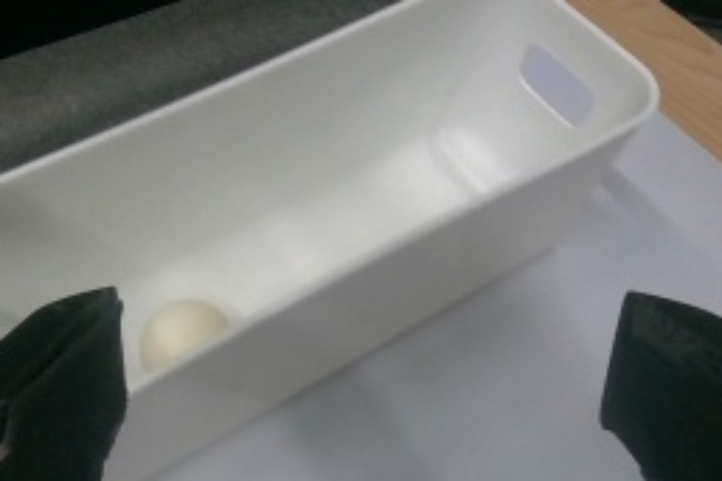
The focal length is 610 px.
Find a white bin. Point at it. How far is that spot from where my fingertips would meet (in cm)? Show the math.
Where the fingertips would meet: at (350, 338), depth ~ 11.2 cm
White bin: at (321, 198), depth ~ 31.0 cm
Forward = object depth - fingertip depth = 31.0 - 11.2 = 19.8 cm
Right of the fingertips ~ 0.2 cm
Down from the fingertips ~ -5.7 cm
Straight-line distance = sqrt(forward**2 + right**2 + down**2) = sqrt(19.8**2 + 0.2**2 + (-5.7)**2) = 20.6 cm
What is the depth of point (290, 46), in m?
1.283
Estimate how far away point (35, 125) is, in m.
1.203
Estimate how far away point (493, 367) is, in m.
0.269
